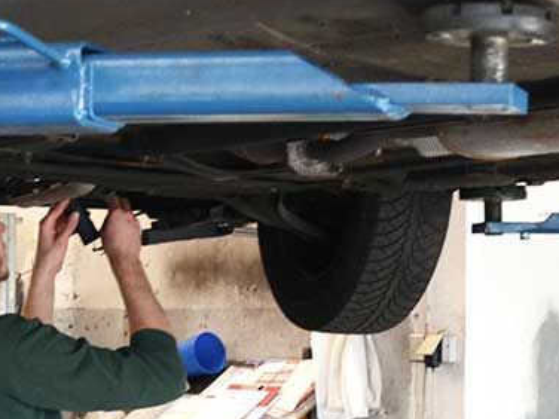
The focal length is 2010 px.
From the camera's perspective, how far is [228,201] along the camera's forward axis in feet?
12.6

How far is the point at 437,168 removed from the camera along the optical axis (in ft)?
10.9

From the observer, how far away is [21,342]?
3.20 m

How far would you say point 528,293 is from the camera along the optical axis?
631 cm

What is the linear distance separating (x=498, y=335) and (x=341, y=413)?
0.55 metres

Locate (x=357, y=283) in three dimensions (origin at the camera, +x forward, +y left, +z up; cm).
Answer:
(390, -15, -14)

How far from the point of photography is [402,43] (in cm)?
224

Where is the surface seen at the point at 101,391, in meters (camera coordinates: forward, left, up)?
(3.16, 0.27, -0.28)

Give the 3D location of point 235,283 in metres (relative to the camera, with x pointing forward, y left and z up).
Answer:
(7.02, 0.15, -0.26)

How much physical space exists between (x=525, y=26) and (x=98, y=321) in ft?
19.2

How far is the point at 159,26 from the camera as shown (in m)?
2.17

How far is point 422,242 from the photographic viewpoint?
385 cm

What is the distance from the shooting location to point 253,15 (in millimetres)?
2058

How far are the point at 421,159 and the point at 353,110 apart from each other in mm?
1474

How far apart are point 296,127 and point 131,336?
2.32 ft

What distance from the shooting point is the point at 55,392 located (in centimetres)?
318
